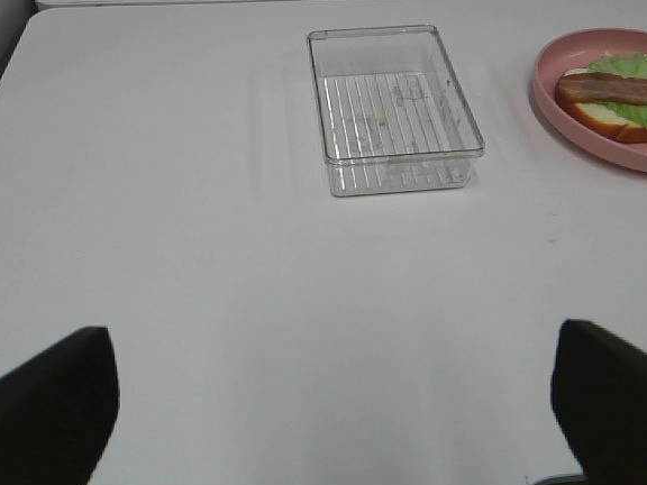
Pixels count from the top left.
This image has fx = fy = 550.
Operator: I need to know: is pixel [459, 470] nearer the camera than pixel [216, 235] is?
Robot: yes
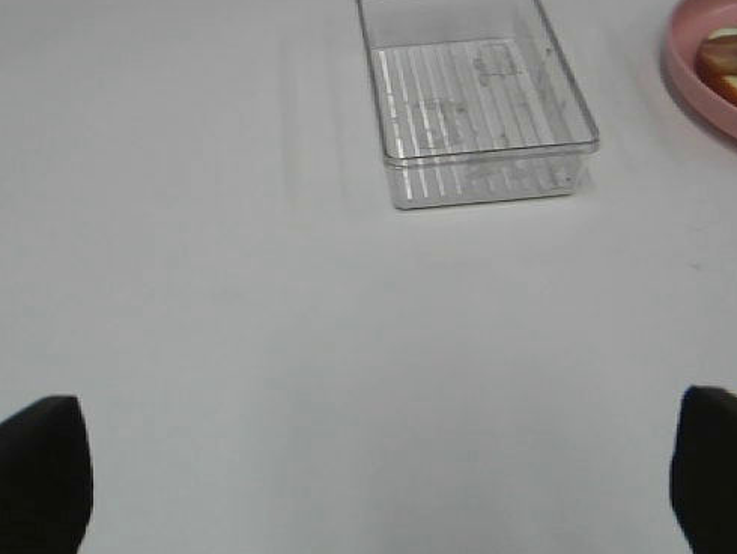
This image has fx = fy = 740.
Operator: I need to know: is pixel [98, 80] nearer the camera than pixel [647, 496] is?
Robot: no
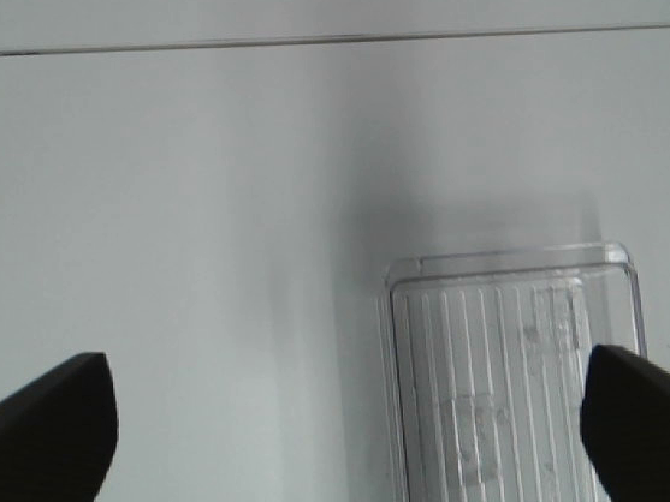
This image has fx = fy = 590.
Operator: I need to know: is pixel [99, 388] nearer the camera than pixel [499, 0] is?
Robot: yes
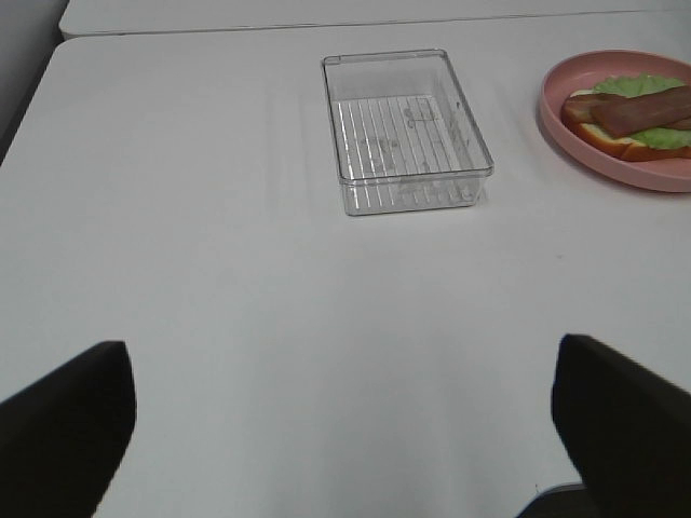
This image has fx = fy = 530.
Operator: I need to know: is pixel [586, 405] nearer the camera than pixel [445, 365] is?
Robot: yes
